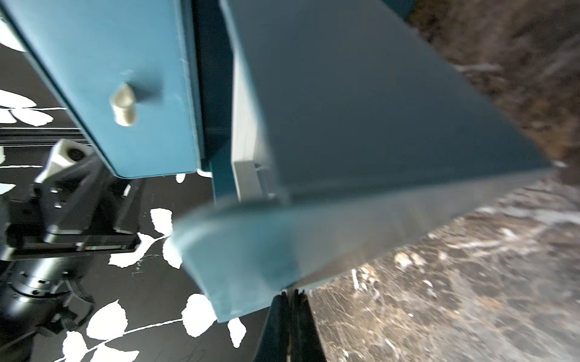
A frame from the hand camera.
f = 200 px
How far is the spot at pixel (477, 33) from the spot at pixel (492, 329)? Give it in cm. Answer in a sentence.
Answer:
Measured point to point, the spot at pixel (477, 33) and the spot at pixel (492, 329) are 15.9 centimetres apart.
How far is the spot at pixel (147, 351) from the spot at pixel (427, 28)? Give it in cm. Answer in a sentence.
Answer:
Measured point to point, the spot at pixel (147, 351) and the spot at pixel (427, 28) are 75.3 centimetres apart.
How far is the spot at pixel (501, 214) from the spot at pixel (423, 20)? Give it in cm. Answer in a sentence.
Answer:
Measured point to point, the spot at pixel (501, 214) and the spot at pixel (423, 20) are 12.5 centimetres apart.
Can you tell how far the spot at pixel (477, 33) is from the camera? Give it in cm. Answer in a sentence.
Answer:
The range from the camera to the spot at pixel (477, 33) is 11.3 centimetres.
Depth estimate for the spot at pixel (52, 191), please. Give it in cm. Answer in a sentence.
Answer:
The spot at pixel (52, 191) lies at roughly 18.7 centimetres from the camera.
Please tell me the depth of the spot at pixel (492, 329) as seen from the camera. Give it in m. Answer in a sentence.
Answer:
The spot at pixel (492, 329) has a depth from the camera of 0.118 metres.
